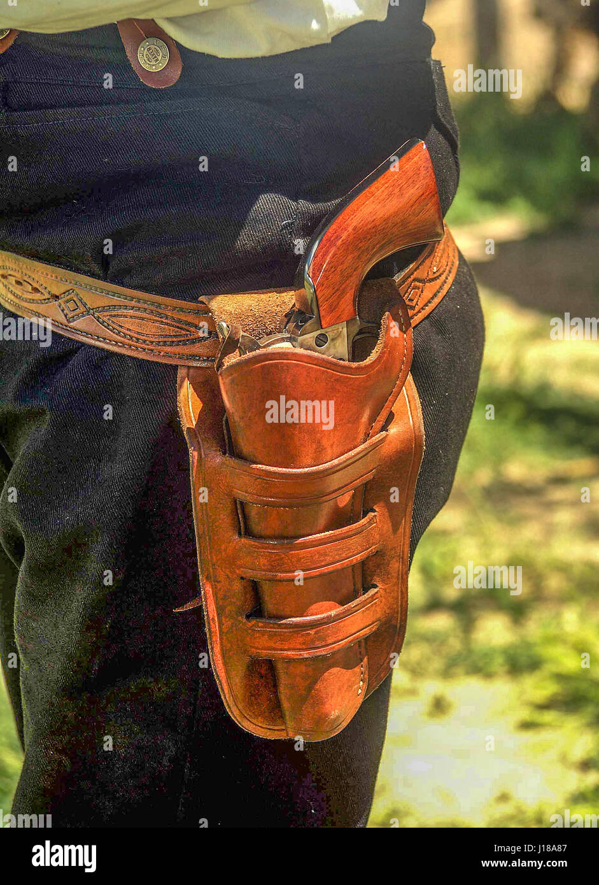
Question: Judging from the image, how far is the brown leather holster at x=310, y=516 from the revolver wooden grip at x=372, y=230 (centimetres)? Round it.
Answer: 16 cm.

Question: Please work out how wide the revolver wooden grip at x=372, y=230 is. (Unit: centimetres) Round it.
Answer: 4 cm.

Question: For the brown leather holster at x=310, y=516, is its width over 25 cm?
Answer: No.

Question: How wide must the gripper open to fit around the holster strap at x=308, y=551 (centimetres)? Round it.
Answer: 2 cm.

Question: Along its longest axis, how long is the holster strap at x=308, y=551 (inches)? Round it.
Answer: 3 in.

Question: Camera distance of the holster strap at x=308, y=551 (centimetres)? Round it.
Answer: 71 cm.

